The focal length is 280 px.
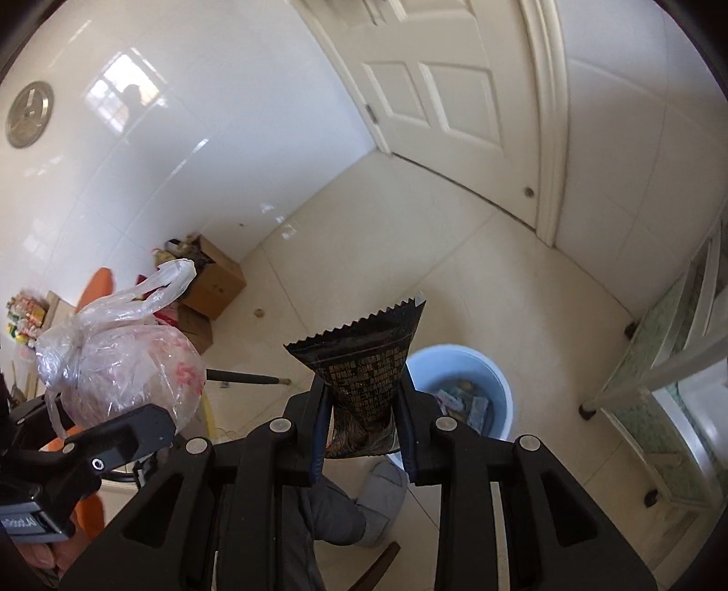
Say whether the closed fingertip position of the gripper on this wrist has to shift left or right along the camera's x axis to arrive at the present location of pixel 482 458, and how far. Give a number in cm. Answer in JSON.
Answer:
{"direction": "right", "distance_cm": 3.2}

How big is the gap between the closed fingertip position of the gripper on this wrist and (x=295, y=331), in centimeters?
85.1

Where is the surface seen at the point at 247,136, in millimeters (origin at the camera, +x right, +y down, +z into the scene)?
(-433, -655, 928)

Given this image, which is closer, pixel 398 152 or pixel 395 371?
pixel 395 371

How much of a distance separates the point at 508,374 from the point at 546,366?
0.107 metres

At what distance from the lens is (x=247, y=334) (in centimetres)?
105.2

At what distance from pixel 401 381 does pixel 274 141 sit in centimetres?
119.0

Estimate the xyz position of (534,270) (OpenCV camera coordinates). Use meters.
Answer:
(0.518, -0.084, 0.692)

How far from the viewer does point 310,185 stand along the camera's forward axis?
4.049ft

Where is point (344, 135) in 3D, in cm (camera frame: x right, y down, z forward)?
(-5.1, -75.9, 114.0)

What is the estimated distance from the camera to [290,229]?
1.242 m

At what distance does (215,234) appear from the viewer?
1.133 m

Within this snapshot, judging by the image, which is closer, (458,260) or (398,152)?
(458,260)

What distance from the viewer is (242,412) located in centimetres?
89.0

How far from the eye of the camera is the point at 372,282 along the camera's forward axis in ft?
2.993

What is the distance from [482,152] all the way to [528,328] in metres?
0.517

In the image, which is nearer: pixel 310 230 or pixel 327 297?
pixel 327 297

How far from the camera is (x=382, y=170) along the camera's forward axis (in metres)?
1.169

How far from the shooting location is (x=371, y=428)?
10.0 cm

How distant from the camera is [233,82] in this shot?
0.741 m

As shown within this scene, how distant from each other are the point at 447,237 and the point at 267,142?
31.80 inches

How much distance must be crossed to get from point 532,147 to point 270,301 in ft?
3.354

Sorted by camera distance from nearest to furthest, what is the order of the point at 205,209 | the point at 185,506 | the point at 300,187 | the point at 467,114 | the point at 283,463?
the point at 185,506, the point at 283,463, the point at 467,114, the point at 205,209, the point at 300,187

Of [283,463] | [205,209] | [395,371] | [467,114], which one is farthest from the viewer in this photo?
[205,209]

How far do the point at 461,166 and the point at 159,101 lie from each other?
112.4 cm

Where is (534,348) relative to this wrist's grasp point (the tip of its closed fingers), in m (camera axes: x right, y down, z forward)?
(0.457, 0.087, 0.478)

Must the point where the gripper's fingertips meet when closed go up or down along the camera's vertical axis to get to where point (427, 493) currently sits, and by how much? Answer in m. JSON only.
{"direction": "down", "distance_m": 0.436}
